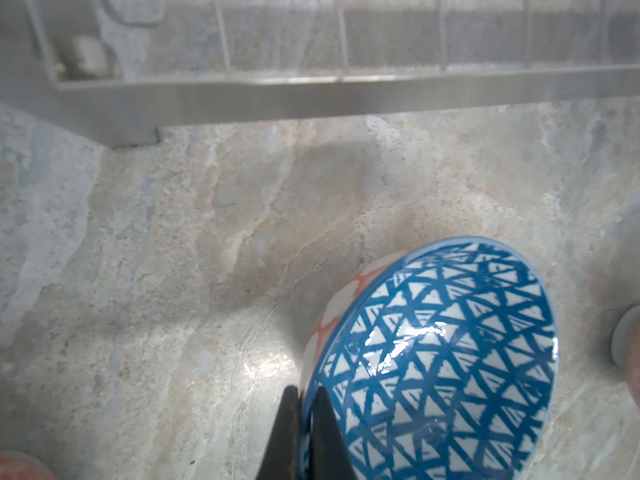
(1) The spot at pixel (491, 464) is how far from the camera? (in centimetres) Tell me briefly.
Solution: The spot at pixel (491, 464) sits about 12.4 cm away.
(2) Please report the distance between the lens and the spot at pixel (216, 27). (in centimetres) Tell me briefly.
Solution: 11.6 cm, roughly.
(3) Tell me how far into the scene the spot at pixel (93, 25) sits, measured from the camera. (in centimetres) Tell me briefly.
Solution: 10.4 cm, roughly.
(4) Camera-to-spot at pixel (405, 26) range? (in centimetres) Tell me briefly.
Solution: Around 13.8 cm.
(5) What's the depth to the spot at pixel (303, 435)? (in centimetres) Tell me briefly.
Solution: It's about 7.3 cm away.
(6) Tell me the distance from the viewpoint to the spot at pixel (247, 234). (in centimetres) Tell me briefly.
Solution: Estimated at 13.0 cm.
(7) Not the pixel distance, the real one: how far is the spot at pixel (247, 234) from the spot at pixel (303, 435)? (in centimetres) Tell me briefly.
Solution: roughly 8.4 cm
